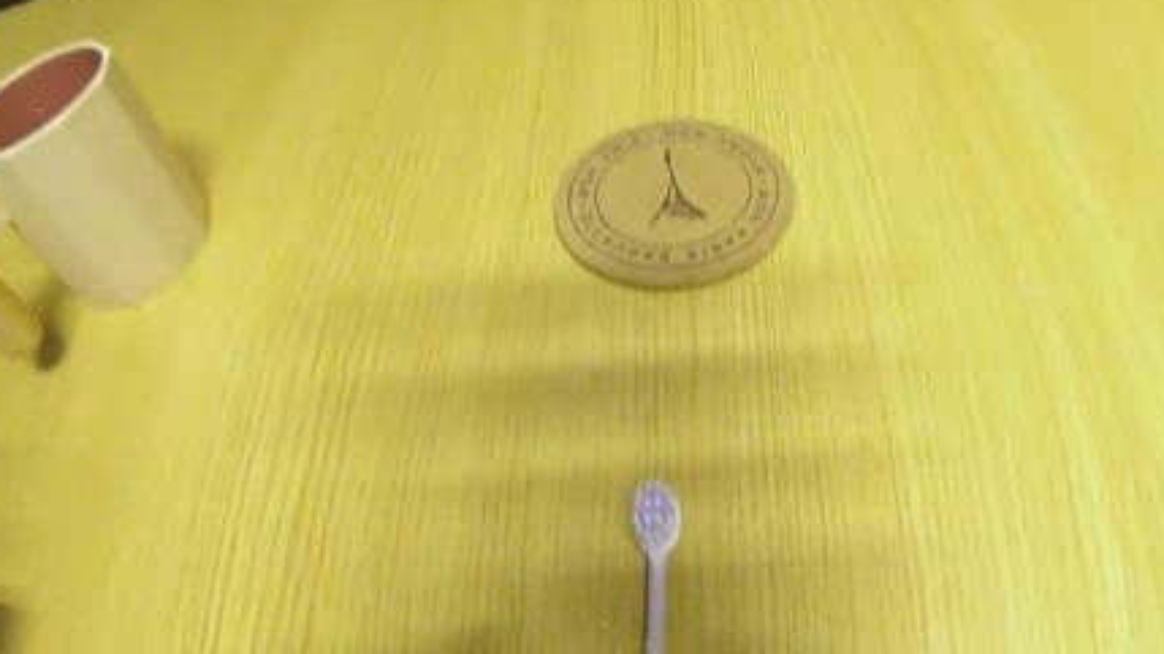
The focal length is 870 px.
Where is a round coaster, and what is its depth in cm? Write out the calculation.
Location: (679, 188)
Edges: (556, 213), (792, 195)
Size in the image = √((792 − 556)² + (213 − 195)²) = 237 px
Physical size ≈ 9.3 cm
Distance from the camera = focal length × physical size ÷ size in the image = 870 × 9.3 ÷ 237 = 34.1 cm
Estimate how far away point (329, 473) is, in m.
0.281
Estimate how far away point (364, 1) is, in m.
0.479
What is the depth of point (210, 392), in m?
0.309
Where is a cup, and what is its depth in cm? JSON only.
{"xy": [63, 153], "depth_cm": 28.1}
